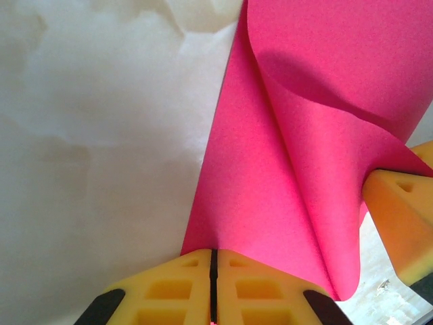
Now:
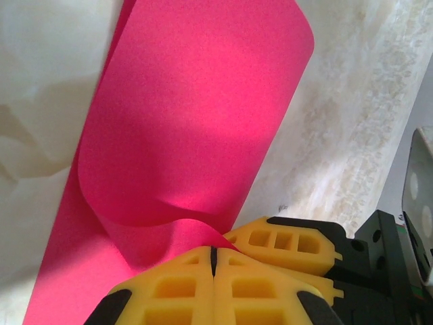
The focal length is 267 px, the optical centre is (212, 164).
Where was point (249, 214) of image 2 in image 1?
[425, 131]
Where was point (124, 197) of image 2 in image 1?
[289, 77]
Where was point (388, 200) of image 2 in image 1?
out of view
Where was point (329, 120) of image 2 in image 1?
out of view
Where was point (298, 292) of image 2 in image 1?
on the gripper
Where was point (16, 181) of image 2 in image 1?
[184, 35]
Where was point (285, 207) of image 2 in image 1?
out of view
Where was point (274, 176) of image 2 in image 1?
out of view
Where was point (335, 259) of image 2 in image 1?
out of view
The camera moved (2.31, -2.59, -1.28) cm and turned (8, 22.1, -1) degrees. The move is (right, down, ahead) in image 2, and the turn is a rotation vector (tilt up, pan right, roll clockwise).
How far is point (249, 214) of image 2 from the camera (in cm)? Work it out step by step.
Same point in image 1: (425, 131)
Lens distortion: small
Corrected for the turn = (425, 131) rotated by (-8, -22.1, 1) degrees = (290, 174)
Disparity in x = 290 − 249 = 41 px
Pixels from centre = 290 − 212 = 78 px
Depth = (focal length × move right − pixels from centre × move ahead) / disparity = (267 × 2.31 − 78 × (-1.28)) / 41 = (616.77 − (-99.84)) / 41 = 716.61 / 41 = 17.5 cm
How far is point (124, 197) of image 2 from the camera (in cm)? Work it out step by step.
Same point in image 1: (289, 77)
Lens distortion: small
Corrected for the turn = (289, 77) rotated by (-8, -22.1, 1) degrees = (184, 120)
Disparity in y = 120 − 197 = -77 px
Pixels from centre = 120 − 164 = -44 px
Depth = (focal length × move down − pixels from centre × move ahead) / disparity = (267 × (-2.59) − (-44) × (-1.28)) / (-77) = (-691.53 − 56.32) / (-77) = -747.85 / (-77) = 9.7 cm
